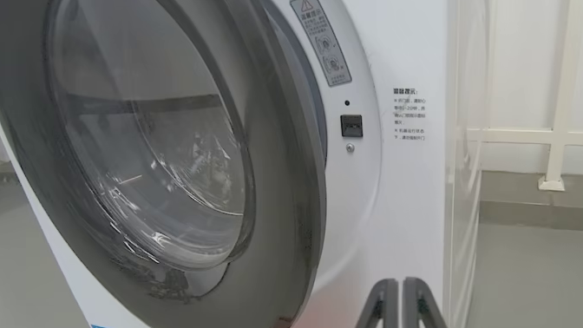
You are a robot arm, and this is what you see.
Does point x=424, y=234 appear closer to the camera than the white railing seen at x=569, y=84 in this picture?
Yes.
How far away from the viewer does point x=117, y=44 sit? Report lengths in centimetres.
Close to 54.8 centimetres.
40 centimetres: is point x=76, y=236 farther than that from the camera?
Yes.
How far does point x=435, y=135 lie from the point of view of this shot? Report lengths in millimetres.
About 386 millimetres.
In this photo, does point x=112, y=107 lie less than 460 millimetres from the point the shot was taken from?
No.
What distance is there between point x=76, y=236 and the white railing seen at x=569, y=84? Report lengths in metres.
I get 1.177 metres.
